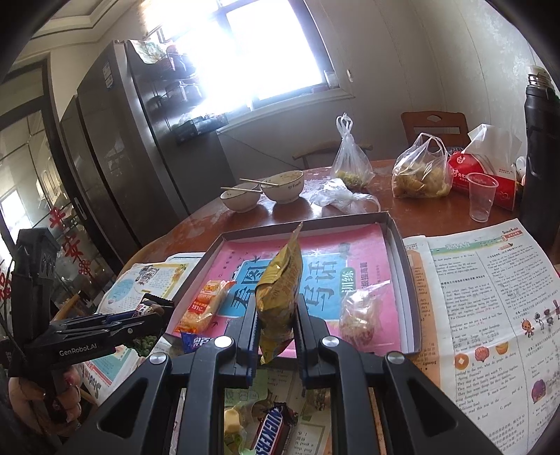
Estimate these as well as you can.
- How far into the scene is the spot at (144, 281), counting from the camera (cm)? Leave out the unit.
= 42.2
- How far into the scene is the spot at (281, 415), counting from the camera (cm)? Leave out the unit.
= 13.9
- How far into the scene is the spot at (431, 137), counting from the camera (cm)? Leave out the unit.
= 32.3
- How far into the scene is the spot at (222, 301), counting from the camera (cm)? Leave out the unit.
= 28.1
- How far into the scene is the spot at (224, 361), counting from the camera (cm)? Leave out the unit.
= 7.1
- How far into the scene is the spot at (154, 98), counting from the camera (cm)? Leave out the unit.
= 75.7
